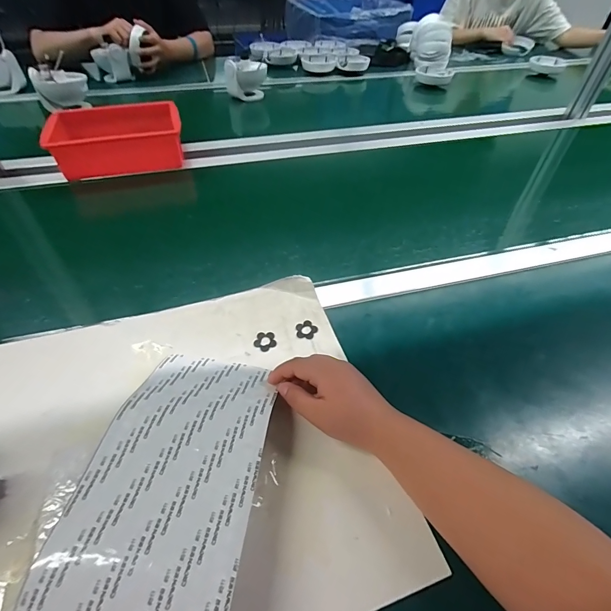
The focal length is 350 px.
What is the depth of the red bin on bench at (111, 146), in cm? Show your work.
Edge pixels: (40, 145), (181, 132)
Physical size ≈ 28.4 cm
Size in the image = √((181 - 40)² + (145 - 132)²) = 142 px
Distance = focal length · physical size / size in the image = 350 · 28.4 / 142 = 70.0 cm
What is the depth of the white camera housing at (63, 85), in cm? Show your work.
Edge pixels: (60, 51), (89, 107)
Physical size ≈ 15.5 cm
Size in the image = √((89 - 60)² + (107 - 51)²) = 63 px
Distance = focal length · physical size / size in the image = 350 · 15.5 / 63 = 86.1 cm
